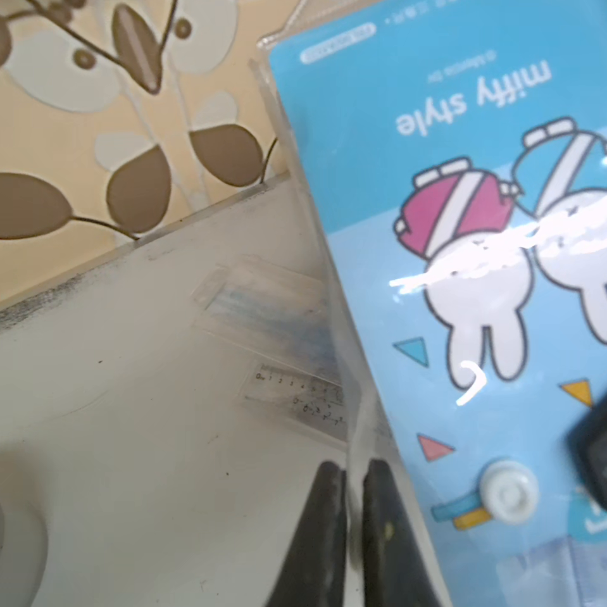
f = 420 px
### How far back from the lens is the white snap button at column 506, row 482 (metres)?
0.091 metres

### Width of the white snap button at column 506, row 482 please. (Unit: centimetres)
1.3 centimetres

